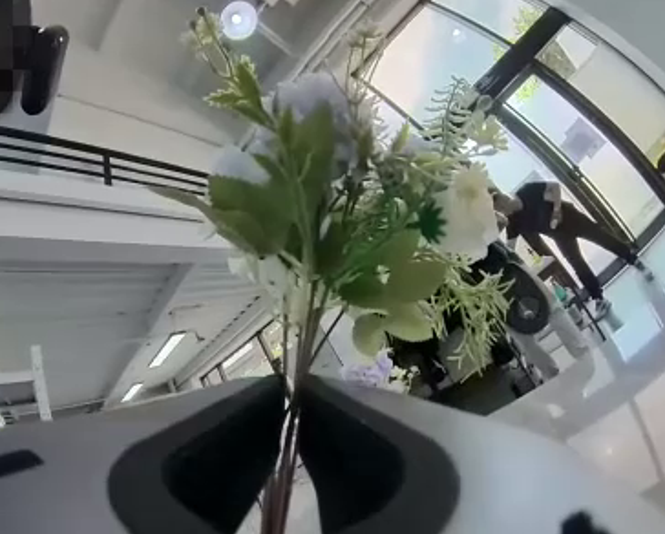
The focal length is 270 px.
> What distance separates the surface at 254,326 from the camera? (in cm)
about 495.3 centimetres
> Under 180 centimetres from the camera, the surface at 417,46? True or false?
false
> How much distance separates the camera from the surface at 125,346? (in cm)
about 334.5 centimetres
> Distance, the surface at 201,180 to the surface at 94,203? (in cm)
about 172.6 centimetres
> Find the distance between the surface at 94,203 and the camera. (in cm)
about 150.8 centimetres
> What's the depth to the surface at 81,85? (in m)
about 2.546 metres
